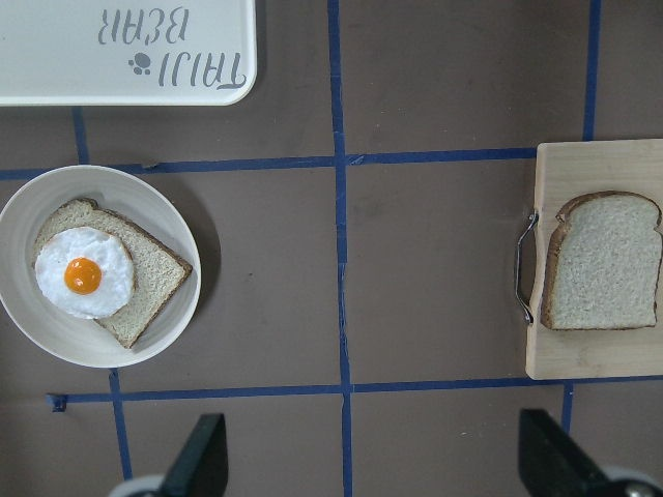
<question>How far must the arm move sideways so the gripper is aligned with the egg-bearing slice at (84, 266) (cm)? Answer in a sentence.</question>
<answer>Centering the tool tip on the egg-bearing slice at (84, 266) calls for a sideways translation of 24.7 centimetres to the left.</answer>
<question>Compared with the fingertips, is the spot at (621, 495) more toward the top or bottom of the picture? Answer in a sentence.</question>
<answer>The spot at (621, 495) is closer to the bottom edge than the fingertips.</answer>
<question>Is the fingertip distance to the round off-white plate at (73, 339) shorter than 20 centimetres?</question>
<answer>No</answer>
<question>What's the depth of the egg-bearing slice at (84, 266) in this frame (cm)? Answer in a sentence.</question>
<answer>The camera is separated from the egg-bearing slice at (84, 266) by 45.3 centimetres.</answer>
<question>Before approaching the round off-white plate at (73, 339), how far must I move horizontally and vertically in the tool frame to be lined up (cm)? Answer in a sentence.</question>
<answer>Move the gripper 27.5 centimetres to the left and 6.9 centimetres down.</answer>
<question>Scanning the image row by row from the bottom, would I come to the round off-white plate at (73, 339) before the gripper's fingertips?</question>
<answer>No.</answer>
